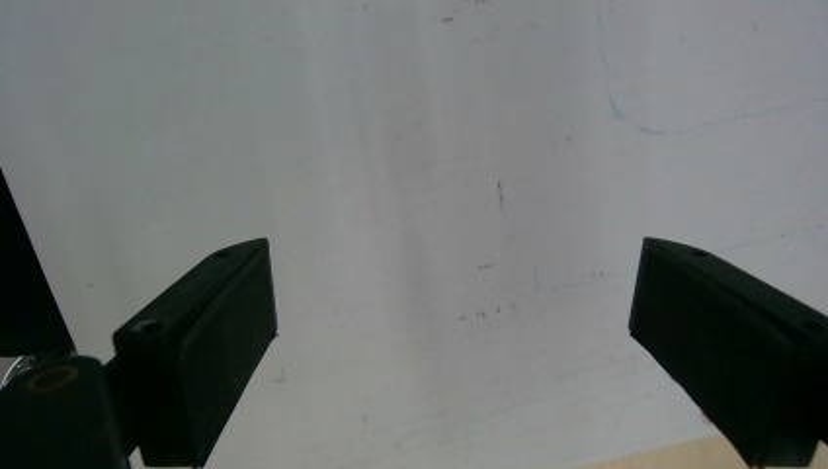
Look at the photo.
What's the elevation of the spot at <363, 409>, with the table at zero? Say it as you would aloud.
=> zero centimetres
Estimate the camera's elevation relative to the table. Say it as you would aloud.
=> twenty-two centimetres
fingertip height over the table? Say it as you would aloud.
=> eleven centimetres
